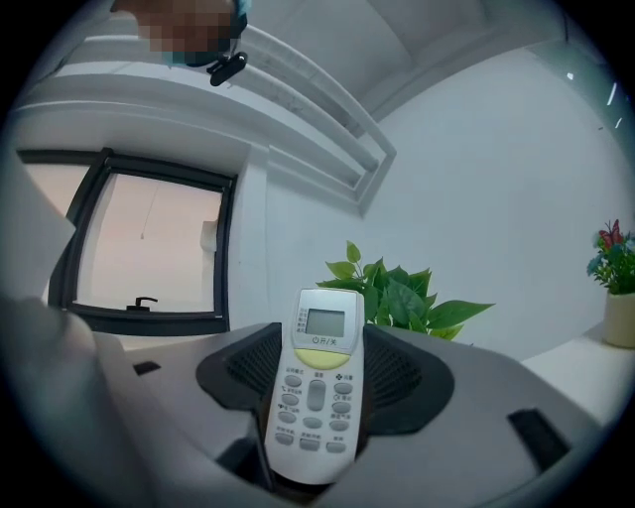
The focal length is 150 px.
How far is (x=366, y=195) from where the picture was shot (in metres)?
1.31

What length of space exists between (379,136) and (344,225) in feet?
2.50

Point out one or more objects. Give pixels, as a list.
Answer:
- remote control (315, 397)

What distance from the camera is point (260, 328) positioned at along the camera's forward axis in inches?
3.12

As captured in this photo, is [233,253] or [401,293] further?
[233,253]

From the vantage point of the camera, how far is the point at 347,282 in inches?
10.57

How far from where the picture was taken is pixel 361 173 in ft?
4.46

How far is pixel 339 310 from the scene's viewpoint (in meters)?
0.09

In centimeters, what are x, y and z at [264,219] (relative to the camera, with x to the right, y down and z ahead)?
(-24.2, -14.9, 62.7)

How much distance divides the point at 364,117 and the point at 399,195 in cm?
62.9

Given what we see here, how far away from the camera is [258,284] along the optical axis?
528 mm

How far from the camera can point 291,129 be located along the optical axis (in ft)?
2.77

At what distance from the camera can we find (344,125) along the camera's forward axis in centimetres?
172.9

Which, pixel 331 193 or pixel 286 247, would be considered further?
pixel 331 193

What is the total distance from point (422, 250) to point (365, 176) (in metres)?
0.89

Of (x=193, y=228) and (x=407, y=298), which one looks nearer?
(x=407, y=298)

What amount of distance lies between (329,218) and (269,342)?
0.99 m

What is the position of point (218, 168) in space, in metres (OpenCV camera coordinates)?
(-0.646, -0.548, 0.782)
